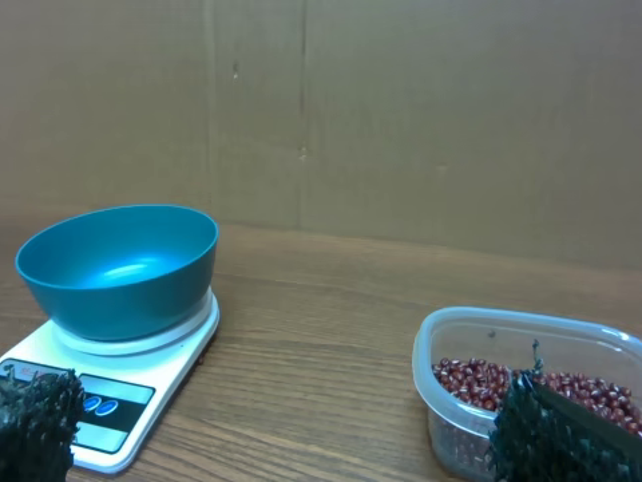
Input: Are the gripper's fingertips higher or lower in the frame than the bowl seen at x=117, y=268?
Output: The gripper's fingertips are lower in the frame.
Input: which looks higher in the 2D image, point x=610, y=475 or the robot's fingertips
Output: The robot's fingertips are higher in the 2D image.
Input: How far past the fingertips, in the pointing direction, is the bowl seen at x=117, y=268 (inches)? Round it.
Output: 13 in or so.
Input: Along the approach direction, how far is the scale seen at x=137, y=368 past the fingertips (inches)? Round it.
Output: 8 in from the fingertips.
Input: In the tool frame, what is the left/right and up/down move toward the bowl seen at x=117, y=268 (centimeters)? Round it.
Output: In the gripper frame, pointing the fingers straight at the bowl seen at x=117, y=268 calls for a shift of 18 cm to the left and 14 cm down.
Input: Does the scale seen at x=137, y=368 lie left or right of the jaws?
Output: Easy: left.
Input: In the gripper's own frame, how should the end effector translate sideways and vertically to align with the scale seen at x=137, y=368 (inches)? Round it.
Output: It's 5 in to the left and 7 in down in the gripper's frame.
